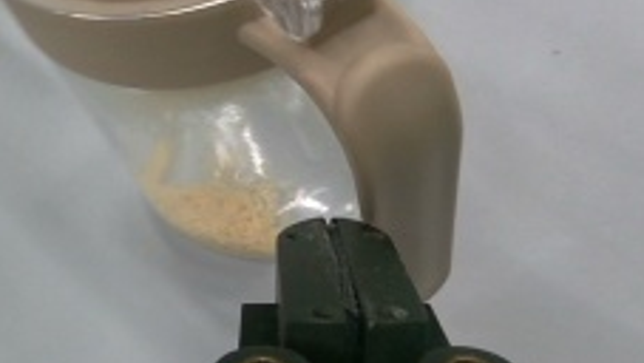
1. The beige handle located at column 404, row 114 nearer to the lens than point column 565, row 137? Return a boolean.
true
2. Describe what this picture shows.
A dark gripper with its jaws closed is in front of a clear container with a beige rim and handle, holding a little yellowish grainy material, on a pale grey surface.
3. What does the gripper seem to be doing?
The gripper seems to be positioned near the container's handle, perhaps to grasp it or after letting it go.
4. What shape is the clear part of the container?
It is rounded, with curved sides.
